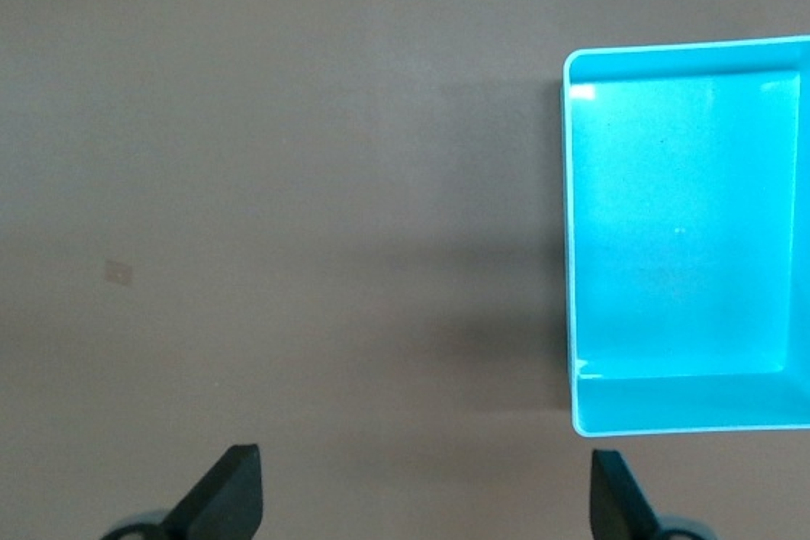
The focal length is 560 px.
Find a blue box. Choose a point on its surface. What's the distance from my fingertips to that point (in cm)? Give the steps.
Where the fingertips would meet: pixel (431, 463), depth ≈ 16.4 cm
Blue box: pixel (720, 161), depth ≈ 53.3 cm
Forward = object depth - fingertip depth = 53.3 - 16.4 = 36.9 cm
Right of the fingertips ≈ 25.1 cm
Down from the fingertips ≈ -15.3 cm
Total distance = √(forward² + right² + down²) = √(36.9² + 25.1² + (-15.3)²) = 47.2 cm
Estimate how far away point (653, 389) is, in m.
0.552
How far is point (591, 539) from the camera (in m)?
0.612
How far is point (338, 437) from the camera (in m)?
0.603
